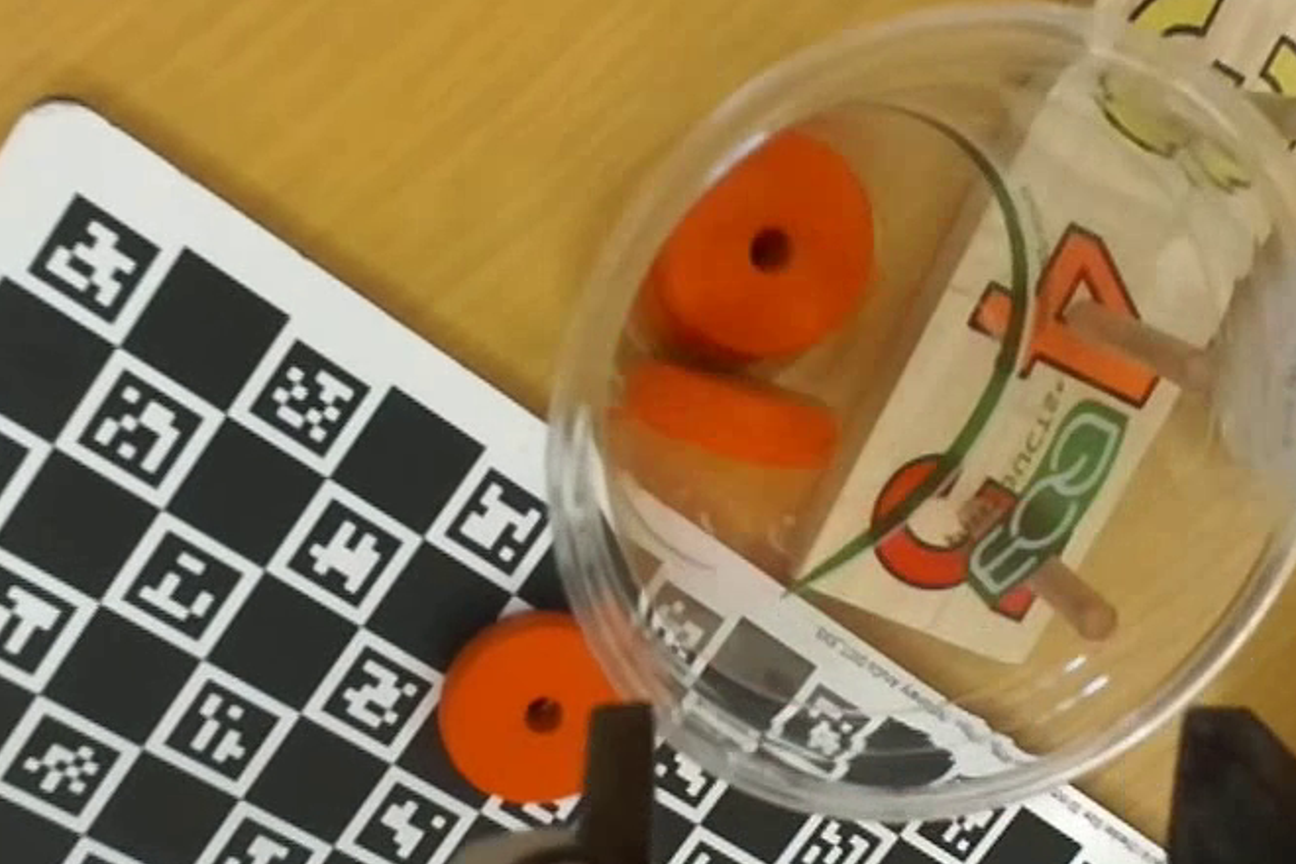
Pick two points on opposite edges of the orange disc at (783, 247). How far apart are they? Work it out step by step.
Actual size: about 4.0 cm
Edges: (672, 337), (862, 185)
Size in pixels = sqrt((862 - 672)^2 + (337 - 185)^2) = 243 px
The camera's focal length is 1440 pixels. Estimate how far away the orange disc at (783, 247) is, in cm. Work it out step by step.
Depth = focal length * actual size / size in pixels = 1440 * 4.0 / 243 = 23.7 cm
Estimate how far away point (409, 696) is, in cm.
26.6
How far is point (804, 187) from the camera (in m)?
0.234
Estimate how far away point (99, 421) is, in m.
0.238
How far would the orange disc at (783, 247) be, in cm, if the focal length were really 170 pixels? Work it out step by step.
Depth = focal length * actual size / size in pixels = 170 * 4.0 / 243 = 2.8 cm
